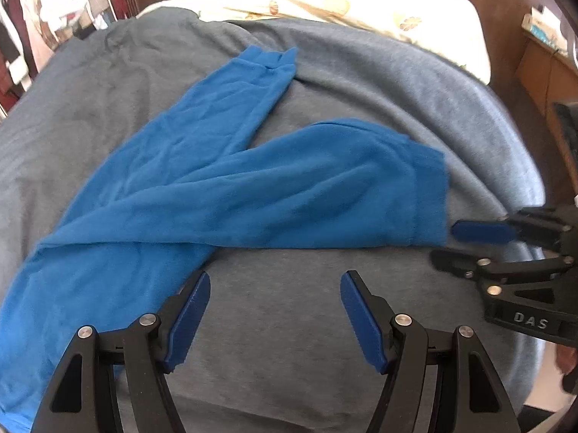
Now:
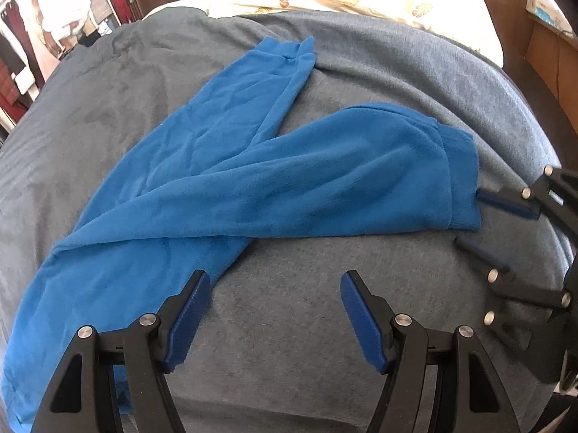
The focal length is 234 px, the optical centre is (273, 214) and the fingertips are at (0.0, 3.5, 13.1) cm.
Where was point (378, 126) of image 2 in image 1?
[344, 142]
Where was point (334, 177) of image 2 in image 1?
[296, 191]
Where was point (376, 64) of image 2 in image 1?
[356, 77]
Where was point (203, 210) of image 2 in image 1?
[172, 218]
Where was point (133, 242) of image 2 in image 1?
[111, 244]
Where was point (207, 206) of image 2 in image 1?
[176, 214]
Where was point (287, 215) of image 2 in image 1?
[247, 227]
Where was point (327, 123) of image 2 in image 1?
[294, 138]
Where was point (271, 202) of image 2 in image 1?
[234, 213]
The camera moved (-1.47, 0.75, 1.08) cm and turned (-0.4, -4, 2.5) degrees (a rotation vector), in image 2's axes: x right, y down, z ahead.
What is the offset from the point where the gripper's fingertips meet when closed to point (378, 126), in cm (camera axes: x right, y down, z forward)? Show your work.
Match in image 1: (344, 142)
Lens distortion: too large to triangulate
Depth ≈ 15.9 cm
Right of the camera ≈ 8.1 cm
Down from the camera ≈ -6.8 cm
Offset = (right, down, depth) - fingertips = (8.1, -6.8, 15.9) - (0.0, 3.5, 13.1) = (8.1, -10.3, 2.8) cm
Between the fingers? no
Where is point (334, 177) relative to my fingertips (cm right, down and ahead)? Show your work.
Match in image 1: (296, 191)
Lens distortion: too large to triangulate
Depth ≈ 15.3 cm
Right of the camera = (x - centre x) * depth / focal length = (334 - 273) * 15.3 / 234 = 4.0 cm
Down from the camera = (y - centre y) * depth / focal length = (177 - 214) * 15.3 / 234 = -2.4 cm
Offset = (right, down, depth) - fingertips = (4.0, -2.4, 15.3) - (0.0, 3.5, 13.1) = (4.0, -5.9, 2.2) cm
Between the fingers? no
